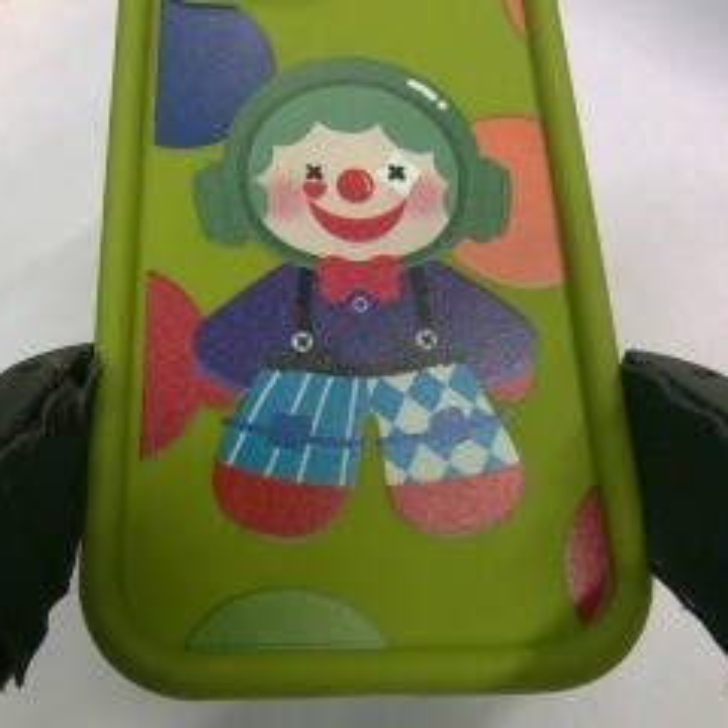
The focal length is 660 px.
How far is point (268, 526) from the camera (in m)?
0.081
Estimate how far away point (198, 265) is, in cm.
9.1
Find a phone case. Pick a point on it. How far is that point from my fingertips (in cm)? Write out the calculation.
Where the fingertips would meet: at (350, 408), depth ≈ 11.4 cm
Phone case: at (362, 529), depth ≈ 8.1 cm
Ahead = object depth − fingertip depth = 8.1 − 11.4 = -3.3 cm
Right of the fingertips ≈ -0.1 cm
Down from the fingertips ≈ 1.3 cm
Distance = √(ahead² + right² + down²) = √((-3.3)² + (-0.1)² + 1.3²) = 3.5 cm
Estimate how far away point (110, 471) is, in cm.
8.2
